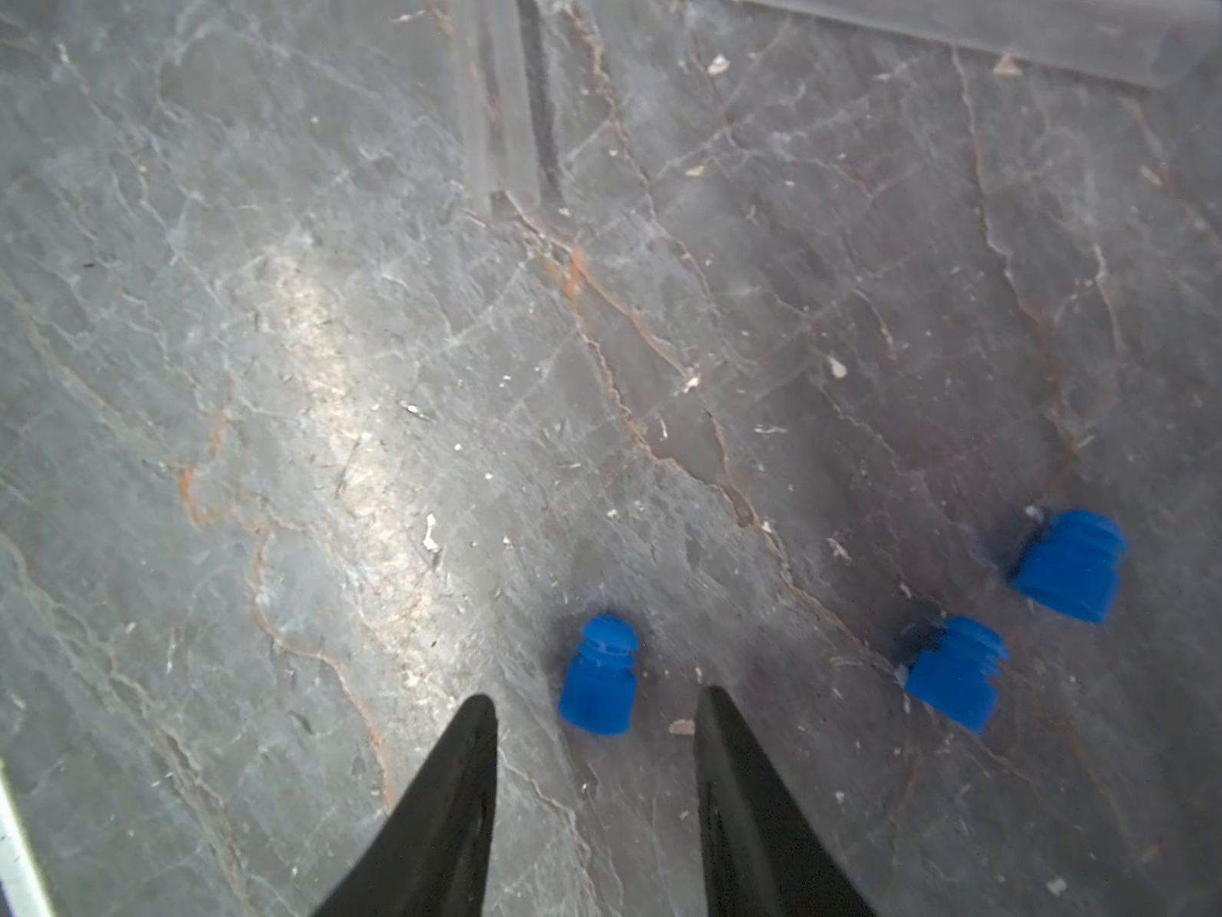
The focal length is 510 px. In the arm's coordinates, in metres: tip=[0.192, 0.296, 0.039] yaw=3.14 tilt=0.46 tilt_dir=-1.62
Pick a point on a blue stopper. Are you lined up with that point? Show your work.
Blue stopper: pixel (597, 695)
Going straight down, the gripper lands at: (589, 682)
Gap right in the image: about 0.002 m
Gap up in the image: about -0.003 m
Image right, in the arm's axes = (cos(yaw), sin(yaw)) = (cos(3.14), sin(3.14)) = (-1.000, 0.002)
Image up, in the arm's axes = (-sin(yaw), cos(yaw)) = (-0.002, -1.000)
Move = gap right * image right + gap up * image up = 0.002 * (-1.000, 0.002) + (-0.003) * (-0.002, -1.000) = (-0.002, 0.003) m
Target = tip + move = (0.192, 0.296) + (-0.002, 0.003) = (0.190, 0.299) m
Distance to move = sqrt((-0.002)^2 + 0.003^2) = 0.004 m
Lined up (within 0.02 m)? 0.004 < 0.02, so yes
